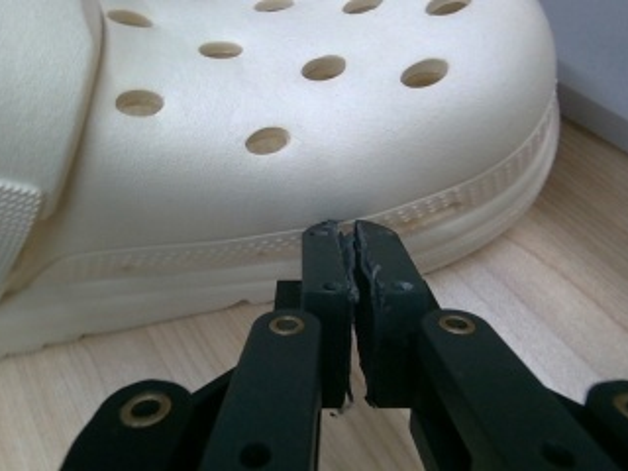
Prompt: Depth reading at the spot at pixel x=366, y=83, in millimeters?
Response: Close to 102 millimetres.

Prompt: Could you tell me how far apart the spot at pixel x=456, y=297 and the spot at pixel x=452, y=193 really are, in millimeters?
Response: approx 45 millimetres

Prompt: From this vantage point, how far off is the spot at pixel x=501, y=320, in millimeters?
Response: Its depth is about 129 millimetres.

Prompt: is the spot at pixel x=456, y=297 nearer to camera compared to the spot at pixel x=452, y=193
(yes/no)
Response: No

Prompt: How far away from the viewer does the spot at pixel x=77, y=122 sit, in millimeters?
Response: 103 millimetres or so.

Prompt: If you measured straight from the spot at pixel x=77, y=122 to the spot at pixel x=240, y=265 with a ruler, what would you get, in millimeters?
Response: roughly 53 millimetres

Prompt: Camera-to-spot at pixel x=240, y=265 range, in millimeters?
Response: I'd say 115 millimetres.

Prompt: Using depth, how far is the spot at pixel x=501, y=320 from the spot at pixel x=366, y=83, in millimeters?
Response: roughly 81 millimetres

